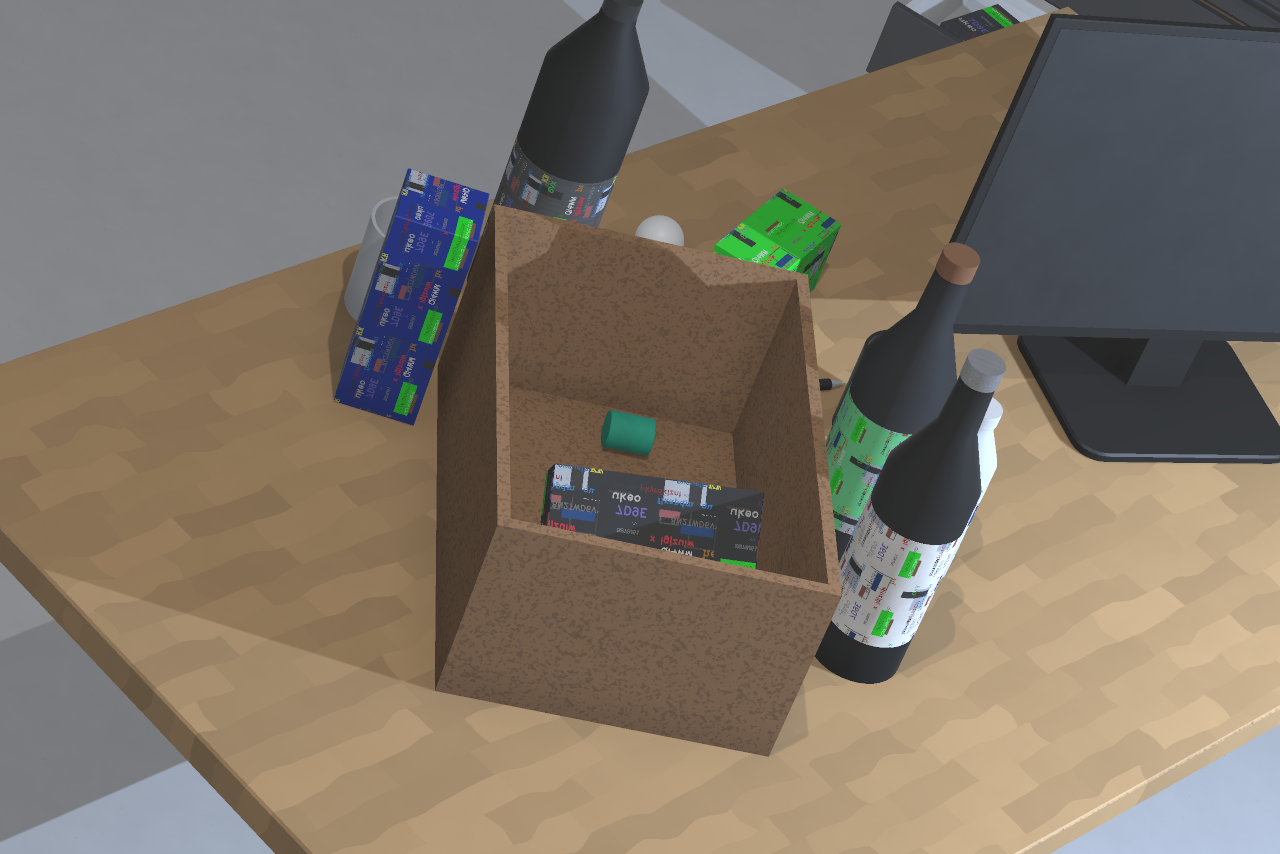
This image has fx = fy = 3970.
The monitor at (1137, 234) lies at a distance from the bottle at (896, 389) of about 0.37 metres.
The spot at pixel (1050, 267) lies at a distance from the box at (411, 296) of about 0.58 metres.
The spot at pixel (440, 237) lies at a distance from the spot at pixel (1057, 343) of about 0.69 metres.
